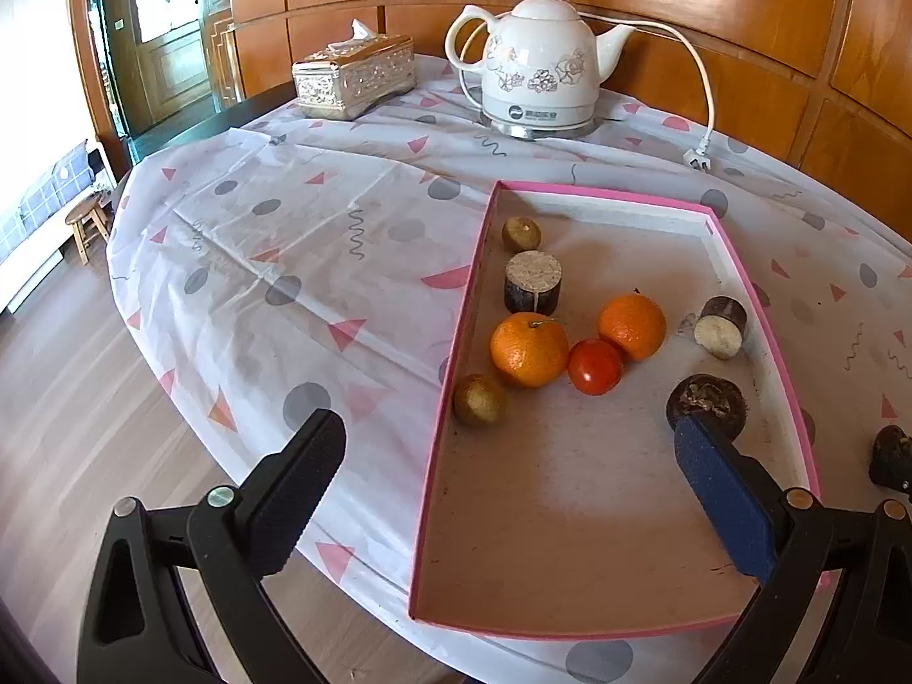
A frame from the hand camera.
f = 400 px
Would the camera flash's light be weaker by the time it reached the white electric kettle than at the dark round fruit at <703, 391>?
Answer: Yes.
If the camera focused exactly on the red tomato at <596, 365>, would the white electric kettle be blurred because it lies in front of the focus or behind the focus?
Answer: Behind the focus.
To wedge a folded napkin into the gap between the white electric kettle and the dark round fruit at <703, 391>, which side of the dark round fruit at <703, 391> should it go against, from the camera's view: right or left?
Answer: Left.
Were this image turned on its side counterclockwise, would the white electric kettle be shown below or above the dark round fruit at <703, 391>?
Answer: Below.
